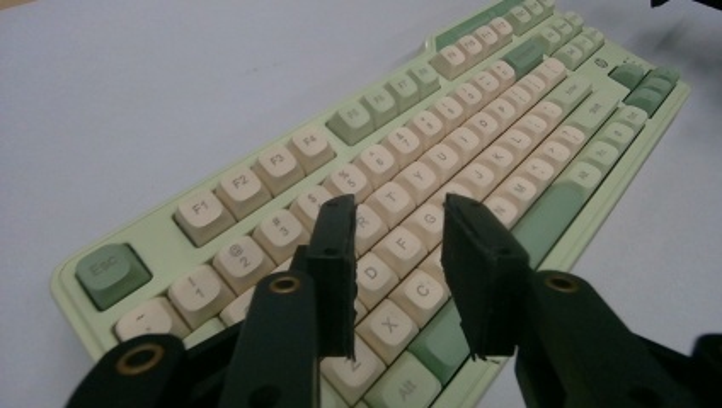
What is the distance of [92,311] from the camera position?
129mm

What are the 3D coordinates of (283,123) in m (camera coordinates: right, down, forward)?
(-0.048, -0.051, 0.232)

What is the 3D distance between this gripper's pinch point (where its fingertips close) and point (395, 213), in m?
0.051

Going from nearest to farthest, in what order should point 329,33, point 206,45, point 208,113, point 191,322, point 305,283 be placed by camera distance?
point 305,283 → point 191,322 → point 208,113 → point 206,45 → point 329,33

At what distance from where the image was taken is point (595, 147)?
20.3 cm

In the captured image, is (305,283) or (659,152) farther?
(659,152)

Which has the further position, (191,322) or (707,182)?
(707,182)

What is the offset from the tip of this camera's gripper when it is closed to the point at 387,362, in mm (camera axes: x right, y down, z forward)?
(-1, 49, 16)

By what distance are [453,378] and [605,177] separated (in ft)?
0.471

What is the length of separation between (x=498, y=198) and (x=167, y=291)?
5.78 inches

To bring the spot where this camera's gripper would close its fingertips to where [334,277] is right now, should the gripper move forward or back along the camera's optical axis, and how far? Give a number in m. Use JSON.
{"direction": "back", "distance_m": 0.037}

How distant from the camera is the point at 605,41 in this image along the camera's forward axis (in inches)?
10.97

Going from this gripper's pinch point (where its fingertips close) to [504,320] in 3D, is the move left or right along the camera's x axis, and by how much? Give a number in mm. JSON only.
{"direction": "right", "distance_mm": 19}

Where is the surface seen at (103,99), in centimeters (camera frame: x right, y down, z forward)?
(-16.2, -6.6, 23.1)

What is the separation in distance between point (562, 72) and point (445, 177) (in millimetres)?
130

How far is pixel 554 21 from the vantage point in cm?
26.9

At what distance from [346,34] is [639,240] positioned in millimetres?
248

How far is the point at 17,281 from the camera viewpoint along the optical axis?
0.162 m

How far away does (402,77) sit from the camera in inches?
8.12

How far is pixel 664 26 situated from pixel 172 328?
0.479 m

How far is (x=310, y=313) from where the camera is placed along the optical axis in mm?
64

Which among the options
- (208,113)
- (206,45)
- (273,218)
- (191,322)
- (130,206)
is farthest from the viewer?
(206,45)

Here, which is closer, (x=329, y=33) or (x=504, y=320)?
(x=504, y=320)

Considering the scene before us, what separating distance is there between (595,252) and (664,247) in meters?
0.043

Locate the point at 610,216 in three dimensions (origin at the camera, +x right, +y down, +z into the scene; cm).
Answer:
(14.5, 0.8, 21.1)

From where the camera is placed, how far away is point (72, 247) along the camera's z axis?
0.173 metres

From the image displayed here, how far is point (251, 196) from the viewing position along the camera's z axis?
154 millimetres
